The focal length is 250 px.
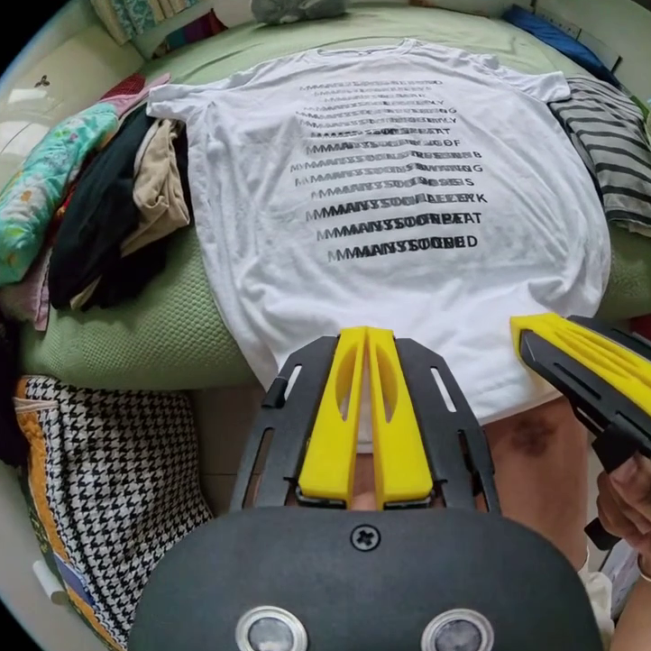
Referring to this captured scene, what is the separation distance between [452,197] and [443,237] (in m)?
0.059

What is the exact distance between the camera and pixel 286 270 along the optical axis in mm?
295

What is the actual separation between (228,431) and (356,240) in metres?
0.749

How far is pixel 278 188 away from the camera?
31.4 cm

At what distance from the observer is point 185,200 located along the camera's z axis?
313mm

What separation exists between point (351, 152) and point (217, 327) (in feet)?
0.954

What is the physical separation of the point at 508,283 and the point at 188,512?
0.975 meters

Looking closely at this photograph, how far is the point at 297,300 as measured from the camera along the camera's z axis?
0.943 feet

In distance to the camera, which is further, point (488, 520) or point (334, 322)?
point (334, 322)

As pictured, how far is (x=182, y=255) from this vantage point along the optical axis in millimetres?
328

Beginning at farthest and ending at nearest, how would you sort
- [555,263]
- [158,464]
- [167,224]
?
1. [158,464]
2. [167,224]
3. [555,263]

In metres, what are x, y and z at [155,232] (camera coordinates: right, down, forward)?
(-0.231, -0.126, 0.294)

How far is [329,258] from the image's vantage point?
28.6cm

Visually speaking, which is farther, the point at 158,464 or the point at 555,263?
the point at 158,464

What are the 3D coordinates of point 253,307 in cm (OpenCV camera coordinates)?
(-8.4, -2.2, 29.4)

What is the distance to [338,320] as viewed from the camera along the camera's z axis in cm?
26.7

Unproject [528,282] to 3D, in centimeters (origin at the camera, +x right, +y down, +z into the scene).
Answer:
(24.0, -5.8, 23.8)

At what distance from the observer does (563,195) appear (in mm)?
230

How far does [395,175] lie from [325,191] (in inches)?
3.60

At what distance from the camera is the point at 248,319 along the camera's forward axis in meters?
0.295

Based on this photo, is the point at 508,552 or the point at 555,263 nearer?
the point at 508,552

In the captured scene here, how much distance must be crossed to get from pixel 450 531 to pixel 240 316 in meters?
0.293

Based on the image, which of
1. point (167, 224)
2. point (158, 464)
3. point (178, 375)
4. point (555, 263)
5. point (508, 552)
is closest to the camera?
point (508, 552)
